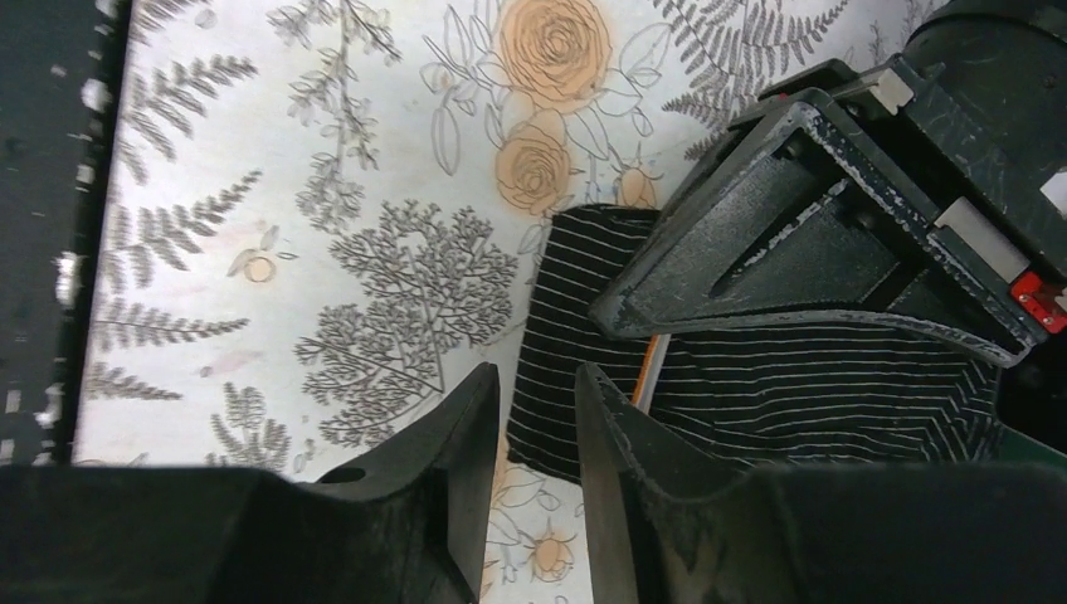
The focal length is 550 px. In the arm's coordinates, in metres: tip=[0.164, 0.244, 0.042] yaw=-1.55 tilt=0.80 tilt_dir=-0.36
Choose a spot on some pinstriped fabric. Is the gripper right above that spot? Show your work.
Pinstriped fabric: at (790, 393)
Where the gripper would land: (495, 345)
Offset right in the picture ≈ 0.117 m
Offset up in the picture ≈ -0.025 m
Picture right, in the arm's axes = (cos(yaw), sin(yaw)) = (cos(-1.55), sin(-1.55)) = (0.021, -1.000)
Picture up, in the arm's axes = (-sin(yaw), cos(yaw)) = (1.000, 0.021)
Move = offset right × picture right + offset up × picture up = 0.117 × (0.021, -1.000) + (-0.025) × (1.000, 0.021) = (-0.023, -0.118) m
Goal = tip + move = (0.164, 0.244) + (-0.023, -0.118) = (0.141, 0.126) m
Distance to move = √((-0.023)² + (-0.118)²) = 0.120 m
Lined up (within 0.02 m)? 0.120 ≥ 0.02, so no
